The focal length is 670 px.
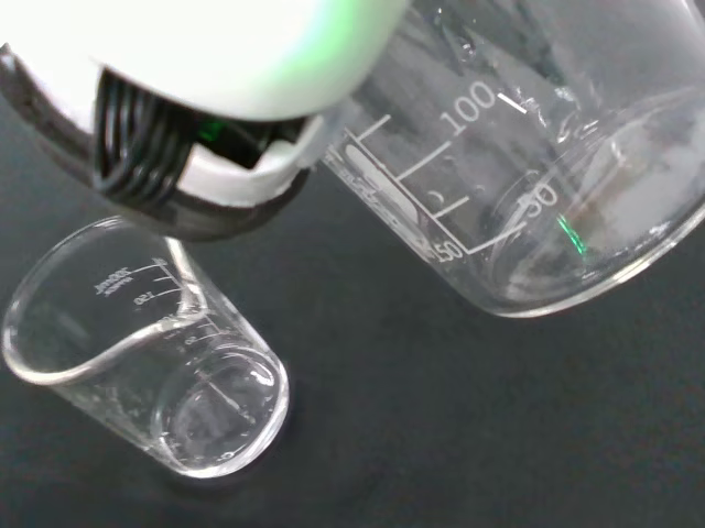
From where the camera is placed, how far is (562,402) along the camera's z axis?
25.5cm

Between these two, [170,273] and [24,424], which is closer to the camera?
[170,273]

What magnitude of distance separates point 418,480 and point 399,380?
0.044 m

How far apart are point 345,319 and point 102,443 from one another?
12.6 cm

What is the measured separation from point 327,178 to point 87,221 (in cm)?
15.7

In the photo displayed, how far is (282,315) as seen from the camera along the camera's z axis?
325 millimetres

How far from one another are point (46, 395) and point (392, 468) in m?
0.190

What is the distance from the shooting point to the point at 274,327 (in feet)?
1.059

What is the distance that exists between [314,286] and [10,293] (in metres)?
0.195

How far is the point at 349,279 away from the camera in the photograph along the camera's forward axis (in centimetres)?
32.6

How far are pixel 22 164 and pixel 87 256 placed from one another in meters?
0.257

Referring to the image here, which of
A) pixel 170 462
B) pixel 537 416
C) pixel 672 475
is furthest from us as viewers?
pixel 170 462

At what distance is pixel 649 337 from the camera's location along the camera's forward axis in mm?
259

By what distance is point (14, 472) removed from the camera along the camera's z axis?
0.320 metres

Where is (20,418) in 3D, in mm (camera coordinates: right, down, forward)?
(-168, 77, 340)

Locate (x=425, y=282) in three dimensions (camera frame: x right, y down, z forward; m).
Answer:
(0.032, 0.008, 0.310)

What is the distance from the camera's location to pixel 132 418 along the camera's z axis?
0.270 meters

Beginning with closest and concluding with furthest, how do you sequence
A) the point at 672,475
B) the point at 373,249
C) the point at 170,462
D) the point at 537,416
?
the point at 672,475
the point at 537,416
the point at 170,462
the point at 373,249

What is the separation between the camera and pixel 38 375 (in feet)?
0.711

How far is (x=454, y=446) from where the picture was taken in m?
0.258

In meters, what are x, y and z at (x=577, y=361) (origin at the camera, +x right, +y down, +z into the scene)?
(0.086, 0.038, 0.263)

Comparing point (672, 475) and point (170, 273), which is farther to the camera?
point (170, 273)

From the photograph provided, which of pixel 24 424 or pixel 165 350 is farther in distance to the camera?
pixel 24 424
